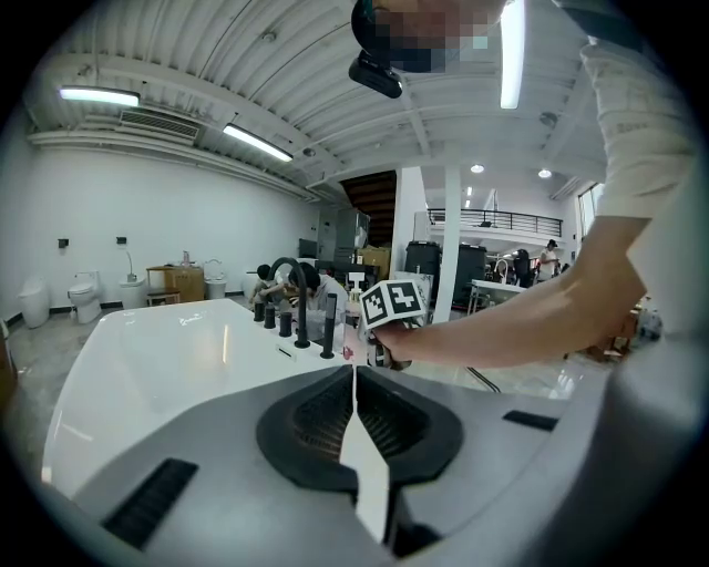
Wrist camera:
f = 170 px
Prompt: How far off is the spot at [429, 289] from whoever took this picture?
Response: roughly 2.01 m

Prompt: How far is the spot at [388, 354] from me, looking through this camera?
Response: roughly 0.26 m

Prompt: distance camera the spot at [394, 132]
Response: roughly 1.98 m

Prompt: depth check: the spot at [225, 216] vs the spot at [439, 157], which is farther
Response: the spot at [225, 216]

